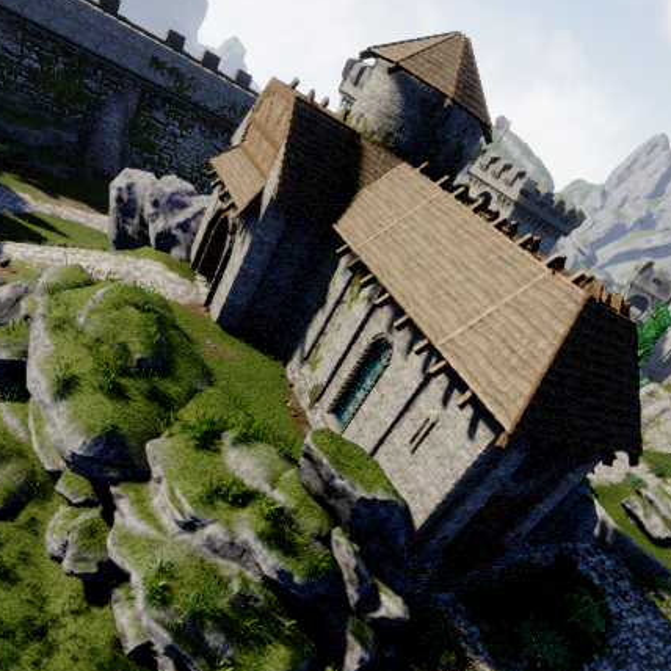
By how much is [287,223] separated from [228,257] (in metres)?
3.11

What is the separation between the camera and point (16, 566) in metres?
13.4

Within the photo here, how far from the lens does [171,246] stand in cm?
2583

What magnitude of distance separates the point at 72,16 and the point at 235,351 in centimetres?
3129

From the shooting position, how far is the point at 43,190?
34.6m

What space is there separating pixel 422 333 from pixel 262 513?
7224mm

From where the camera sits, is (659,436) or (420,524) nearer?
(420,524)

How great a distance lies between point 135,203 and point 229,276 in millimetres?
8953

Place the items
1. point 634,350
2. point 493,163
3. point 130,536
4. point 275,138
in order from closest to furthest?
point 130,536
point 634,350
point 275,138
point 493,163

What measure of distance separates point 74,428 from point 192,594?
5.36m

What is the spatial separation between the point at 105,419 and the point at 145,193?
1680cm

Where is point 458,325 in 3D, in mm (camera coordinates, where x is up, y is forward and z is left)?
(230, 14378, -3549)

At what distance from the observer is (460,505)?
1359cm

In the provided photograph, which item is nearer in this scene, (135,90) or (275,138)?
(275,138)

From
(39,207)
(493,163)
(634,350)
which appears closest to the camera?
(634,350)

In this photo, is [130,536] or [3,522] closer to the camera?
[130,536]

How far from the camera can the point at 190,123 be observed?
44405mm

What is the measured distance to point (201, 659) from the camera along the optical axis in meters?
11.1

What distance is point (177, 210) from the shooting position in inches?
1048

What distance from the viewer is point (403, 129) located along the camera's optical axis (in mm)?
20957

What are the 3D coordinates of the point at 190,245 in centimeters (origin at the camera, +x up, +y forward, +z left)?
(438, 2631, 725)

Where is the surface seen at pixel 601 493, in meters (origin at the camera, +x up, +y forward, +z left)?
(-10.50, 31.59, -17.65)

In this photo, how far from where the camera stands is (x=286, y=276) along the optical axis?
859 inches
